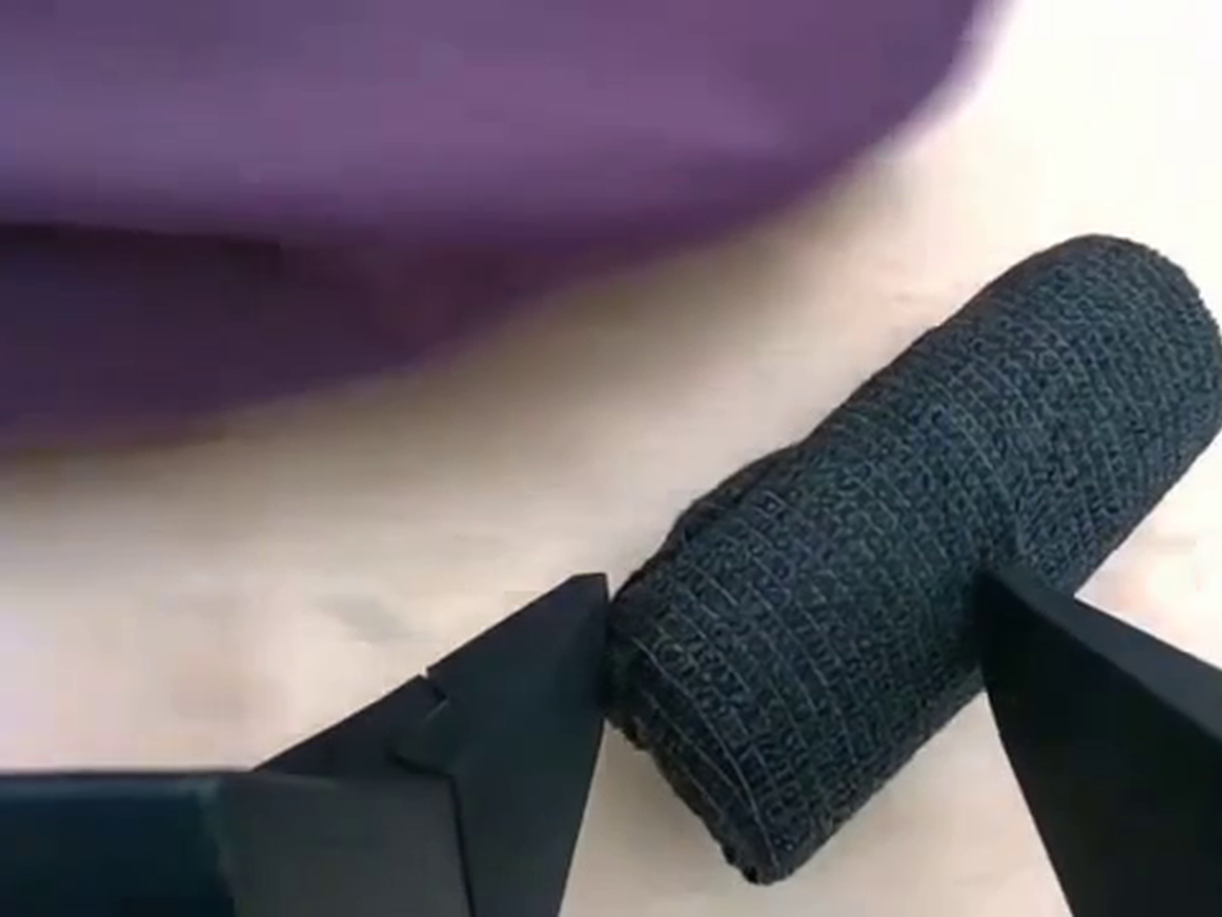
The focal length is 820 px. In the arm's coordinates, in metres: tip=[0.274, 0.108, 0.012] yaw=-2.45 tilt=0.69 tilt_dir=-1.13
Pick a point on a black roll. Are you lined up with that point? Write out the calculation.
Black roll: pixel (927, 551)
Going straight down, the gripper lands at: (790, 601)
Error right in the image ≈ 0.014 m
Error up in the image ≈ 0.005 m
Image right, in the arm's axes = (cos(yaw), sin(yaw)) = (cos(-2.45), sin(-2.45)) = (-0.770, -0.638)
Image up, in the arm's axes = (-sin(yaw), cos(yaw)) = (0.638, -0.770)
Move = error right * image right + error up * image up = 0.014 * (-0.770, -0.638) + 0.005 * (0.638, -0.770) = (-0.008, -0.013) m
Goal = tip + move = (0.274, 0.108) + (-0.008, -0.013) = (0.266, 0.095) m
Distance to move = sqrt((-0.008)^2 + (-0.013)^2) = 0.015 m
Lined up (within 0.02 m)? 0.015 < 0.02, so yes
